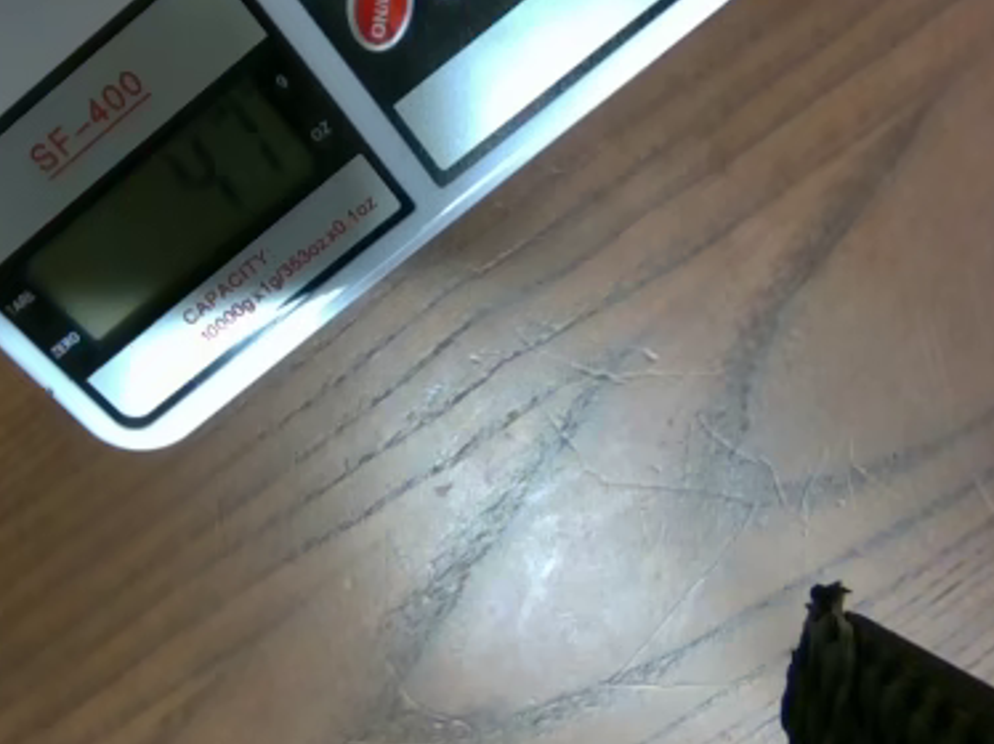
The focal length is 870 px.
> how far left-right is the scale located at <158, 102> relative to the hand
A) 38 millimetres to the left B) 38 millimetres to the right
A
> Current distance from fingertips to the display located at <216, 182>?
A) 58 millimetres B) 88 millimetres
B
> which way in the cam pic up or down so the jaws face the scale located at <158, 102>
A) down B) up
B
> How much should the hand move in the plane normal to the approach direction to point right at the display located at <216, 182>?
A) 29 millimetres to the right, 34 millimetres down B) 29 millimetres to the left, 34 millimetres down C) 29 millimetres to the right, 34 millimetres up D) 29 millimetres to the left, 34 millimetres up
D
